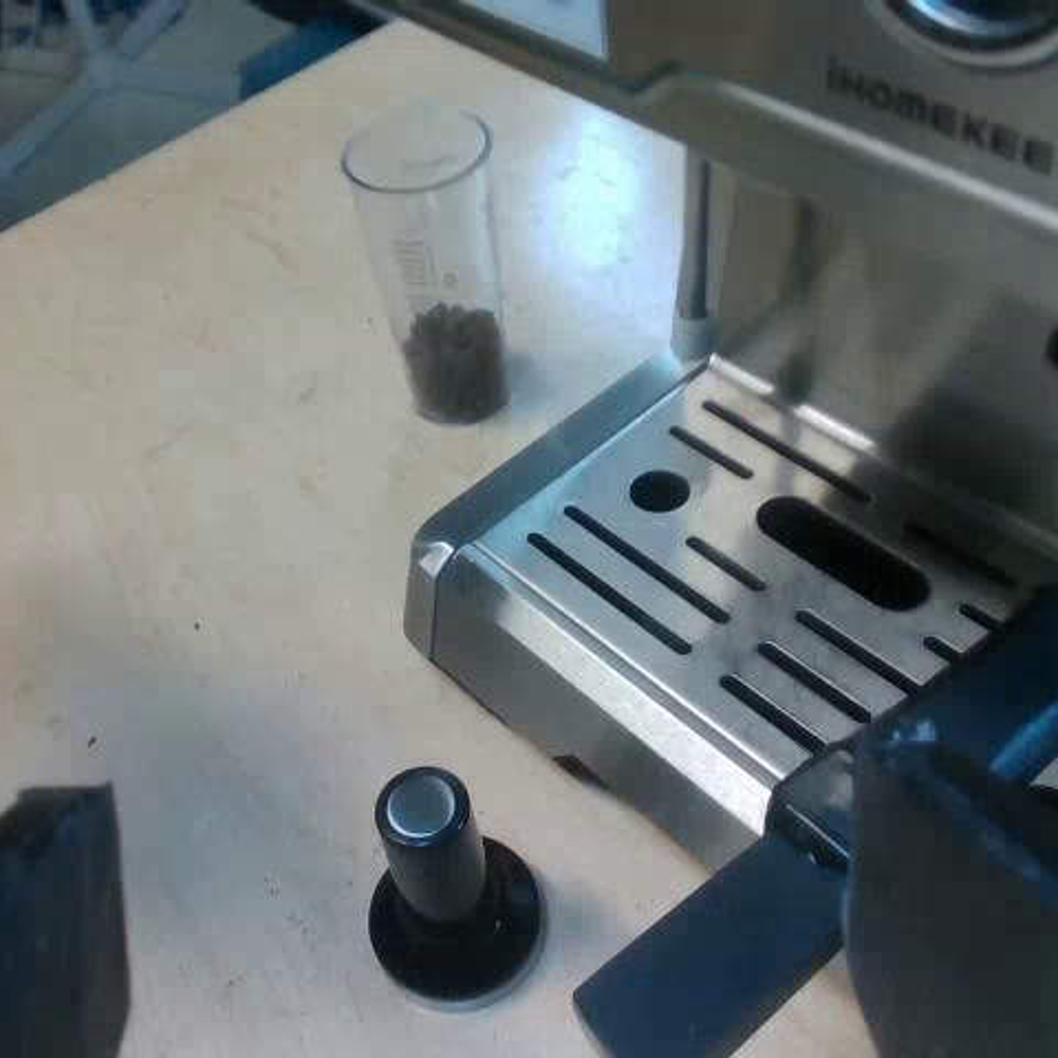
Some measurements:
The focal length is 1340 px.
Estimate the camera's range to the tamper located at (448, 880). 35.5 cm.
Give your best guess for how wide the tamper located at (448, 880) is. 4.6 cm.
